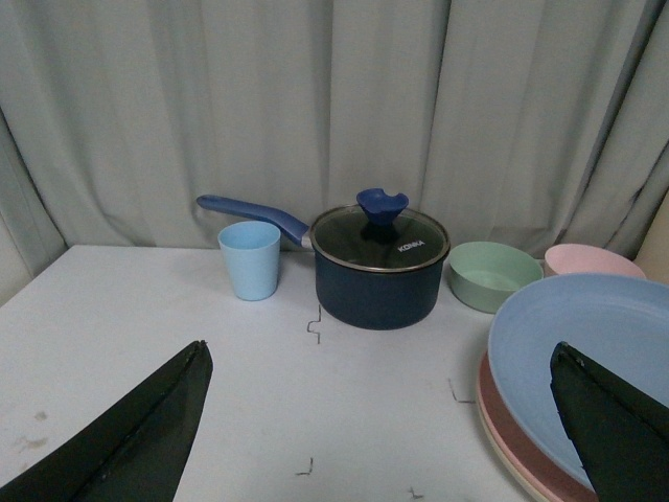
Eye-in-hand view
Tell me the along-axis distance from the gripper's tips to the saucepan at pixel (400, 281).
A. 30cm
B. 55cm
A
Sideways adjustment for the saucepan at pixel (400, 281)?
A. 6cm left
B. 6cm right
B
